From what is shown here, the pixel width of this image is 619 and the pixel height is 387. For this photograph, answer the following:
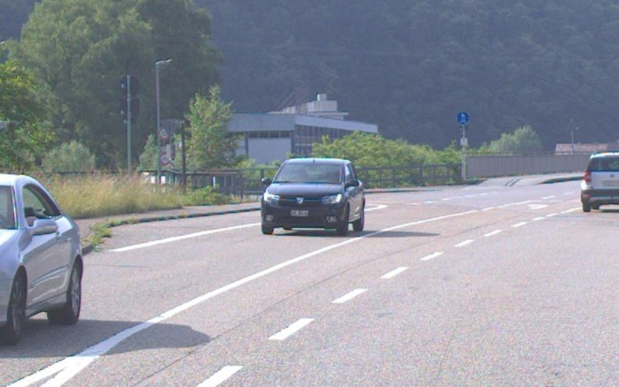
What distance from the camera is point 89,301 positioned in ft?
80.8

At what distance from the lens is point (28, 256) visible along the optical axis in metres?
21.4

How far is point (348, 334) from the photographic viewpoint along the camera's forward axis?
21.0 metres

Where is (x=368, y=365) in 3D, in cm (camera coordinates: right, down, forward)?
(42, 119, 1786)

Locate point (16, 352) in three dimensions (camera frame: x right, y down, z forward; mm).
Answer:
(-2119, 1144, 18723)

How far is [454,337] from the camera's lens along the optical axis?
2064 centimetres

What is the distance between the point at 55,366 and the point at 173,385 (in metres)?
1.60

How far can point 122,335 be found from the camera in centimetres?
2043

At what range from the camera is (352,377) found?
55.2 ft

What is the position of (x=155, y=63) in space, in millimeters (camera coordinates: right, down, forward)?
(-4026, -3380, 67713)

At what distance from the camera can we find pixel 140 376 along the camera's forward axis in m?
16.8

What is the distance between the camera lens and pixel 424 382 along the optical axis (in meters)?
16.4

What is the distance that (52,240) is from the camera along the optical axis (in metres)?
21.6

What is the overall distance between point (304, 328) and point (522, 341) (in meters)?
2.11
